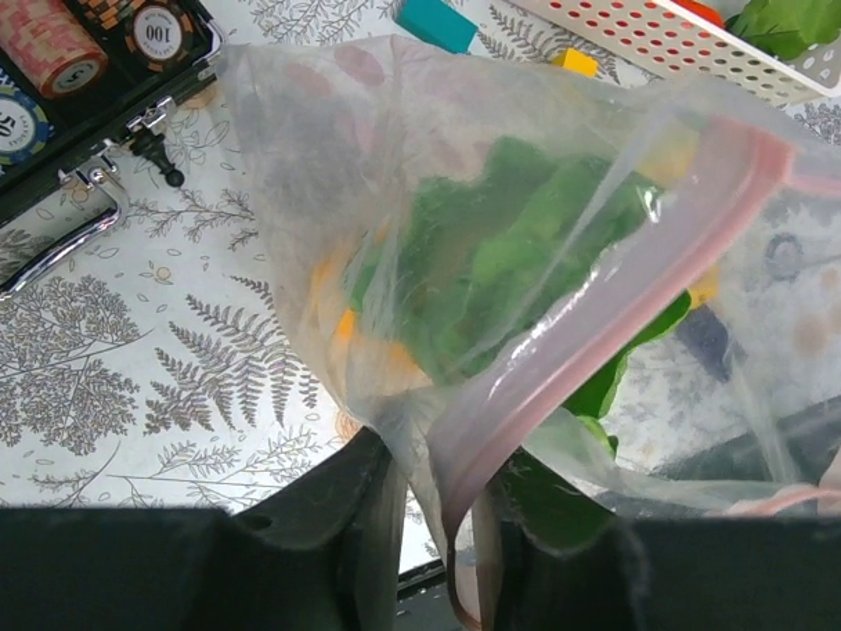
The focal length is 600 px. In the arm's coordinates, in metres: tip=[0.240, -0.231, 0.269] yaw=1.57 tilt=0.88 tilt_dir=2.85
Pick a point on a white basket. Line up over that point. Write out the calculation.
White basket: pixel (656, 35)
Spot straight below the gripper: (312, 349)
Error right in the picture ~ 0.225 m
Error up in the picture ~ 0.215 m
Picture right, in the arm's axes = (cos(yaw), sin(yaw)) = (cos(1.57), sin(1.57)) = (0.001, 1.000)
Picture up, in the arm's axes = (-sin(yaw), cos(yaw)) = (-1.000, 0.001)
Move = error right * picture right + error up * picture up = 0.225 * (0.001, 1.000) + 0.215 * (-1.000, 0.001) = (-0.215, 0.225) m
Goal = tip + move = (0.240, -0.231) + (-0.215, 0.225) = (0.025, -0.006) m
Length of the move = sqrt((-0.215)**2 + 0.225**2) = 0.311 m
Already lined up (within 0.02 m)? 0.311 >= 0.02, so no
